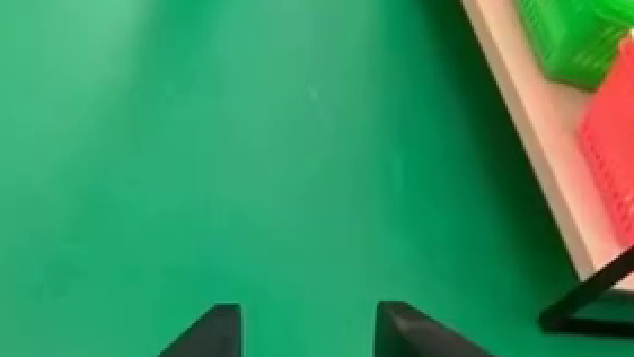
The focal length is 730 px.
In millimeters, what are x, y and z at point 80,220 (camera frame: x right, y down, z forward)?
(-106, 19, 318)

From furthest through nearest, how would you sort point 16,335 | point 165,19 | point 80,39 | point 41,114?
point 165,19 > point 80,39 > point 41,114 > point 16,335

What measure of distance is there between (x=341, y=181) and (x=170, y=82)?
0.353 feet

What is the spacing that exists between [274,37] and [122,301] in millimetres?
217

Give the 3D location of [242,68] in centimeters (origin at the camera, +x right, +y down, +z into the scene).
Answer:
(-4.5, -6.3, 42.9)

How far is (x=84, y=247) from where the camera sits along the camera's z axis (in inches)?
12.22

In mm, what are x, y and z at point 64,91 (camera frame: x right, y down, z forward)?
(-128, -44, 360)

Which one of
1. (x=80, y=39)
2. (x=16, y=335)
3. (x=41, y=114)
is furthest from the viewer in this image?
(x=80, y=39)

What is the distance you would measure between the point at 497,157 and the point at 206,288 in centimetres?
23.2

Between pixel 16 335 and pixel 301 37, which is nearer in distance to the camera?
pixel 16 335

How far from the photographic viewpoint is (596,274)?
1.200ft

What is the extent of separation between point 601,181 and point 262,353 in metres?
0.21

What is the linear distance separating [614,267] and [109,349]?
0.767 ft

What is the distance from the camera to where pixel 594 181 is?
41.8cm

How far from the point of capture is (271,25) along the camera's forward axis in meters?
0.47

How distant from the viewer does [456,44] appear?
0.54 meters

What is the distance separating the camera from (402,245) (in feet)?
1.29

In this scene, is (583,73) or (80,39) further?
(583,73)

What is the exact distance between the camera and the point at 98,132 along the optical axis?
354mm

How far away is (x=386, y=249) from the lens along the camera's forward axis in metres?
0.39

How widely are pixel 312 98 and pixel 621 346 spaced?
220mm

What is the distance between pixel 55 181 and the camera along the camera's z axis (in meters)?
0.32

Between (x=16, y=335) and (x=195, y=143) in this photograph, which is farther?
(x=195, y=143)
